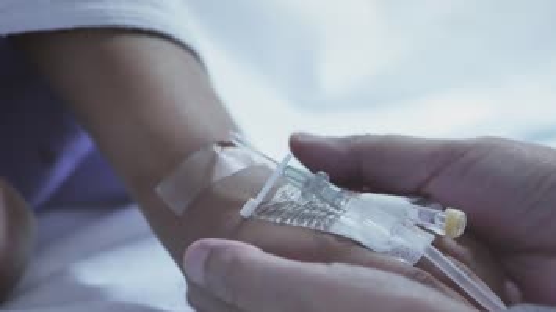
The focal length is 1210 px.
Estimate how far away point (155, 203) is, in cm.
49.9
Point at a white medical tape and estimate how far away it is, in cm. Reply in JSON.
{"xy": [202, 173], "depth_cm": 49.3}
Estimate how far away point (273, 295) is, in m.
0.42
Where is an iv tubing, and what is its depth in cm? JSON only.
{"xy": [465, 281], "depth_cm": 45.2}
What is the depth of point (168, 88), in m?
0.53
